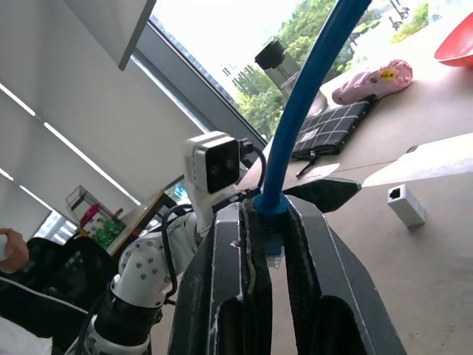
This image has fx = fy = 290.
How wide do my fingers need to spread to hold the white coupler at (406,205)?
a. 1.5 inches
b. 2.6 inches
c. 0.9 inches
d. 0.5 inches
c
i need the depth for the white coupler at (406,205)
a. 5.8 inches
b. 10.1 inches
b
